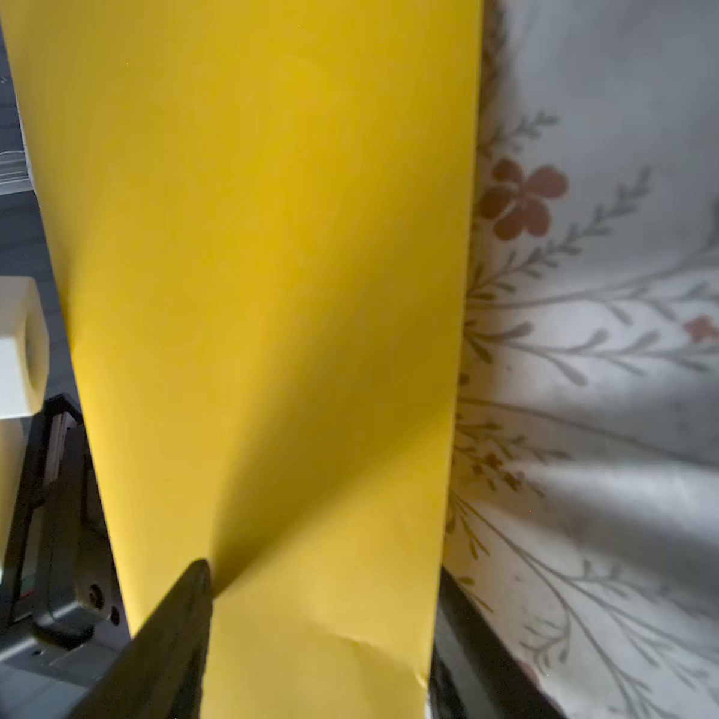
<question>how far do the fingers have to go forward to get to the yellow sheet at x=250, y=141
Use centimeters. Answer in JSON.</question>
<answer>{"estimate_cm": 1.6}</answer>
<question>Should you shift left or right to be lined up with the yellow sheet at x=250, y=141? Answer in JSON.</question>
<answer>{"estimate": "left"}</answer>
